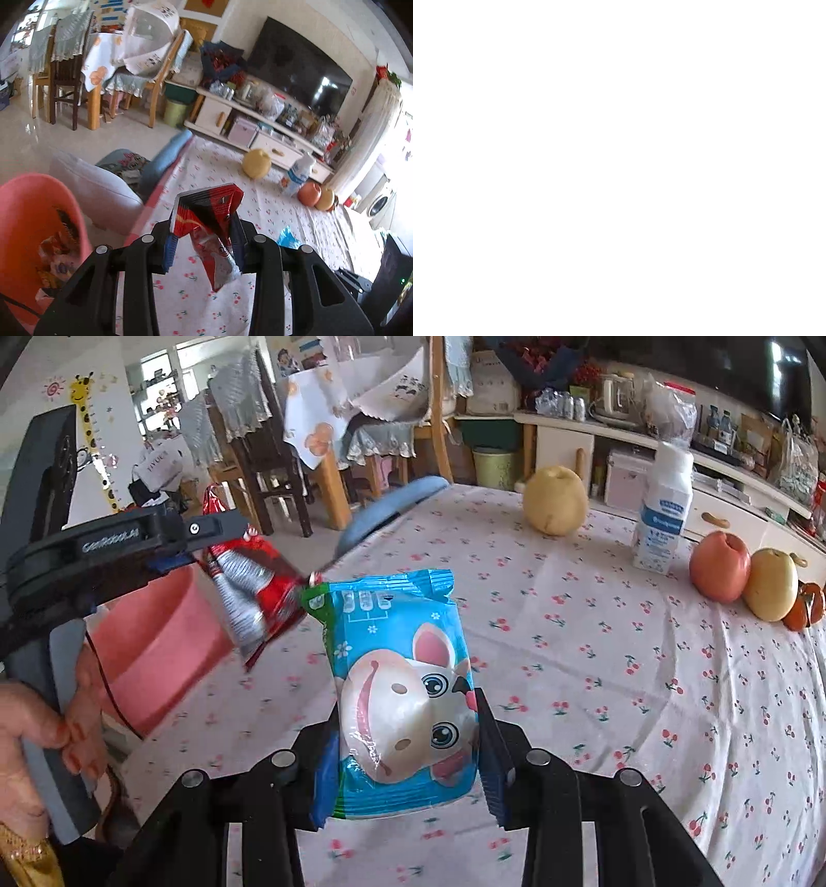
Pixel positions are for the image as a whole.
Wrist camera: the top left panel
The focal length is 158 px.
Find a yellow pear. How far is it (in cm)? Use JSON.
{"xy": [257, 164], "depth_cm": 38.8}
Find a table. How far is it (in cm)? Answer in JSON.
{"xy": [271, 214], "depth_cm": 33.2}
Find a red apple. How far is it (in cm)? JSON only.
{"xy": [309, 193], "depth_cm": 39.2}
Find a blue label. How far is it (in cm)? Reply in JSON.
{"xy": [296, 176], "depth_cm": 37.9}
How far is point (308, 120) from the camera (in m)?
1.387
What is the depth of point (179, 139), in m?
0.400
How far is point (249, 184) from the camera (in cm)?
39.4
